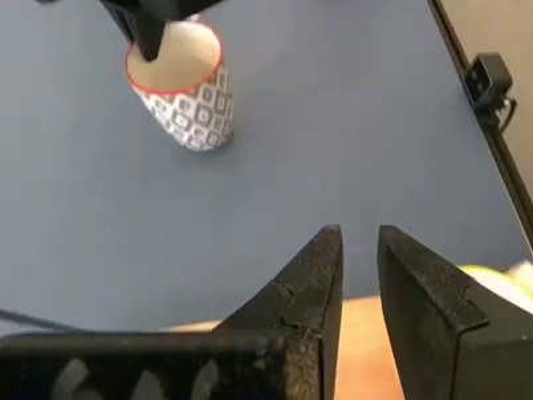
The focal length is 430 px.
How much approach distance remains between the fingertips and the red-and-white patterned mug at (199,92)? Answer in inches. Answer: 11 in
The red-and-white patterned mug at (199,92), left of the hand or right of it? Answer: Left
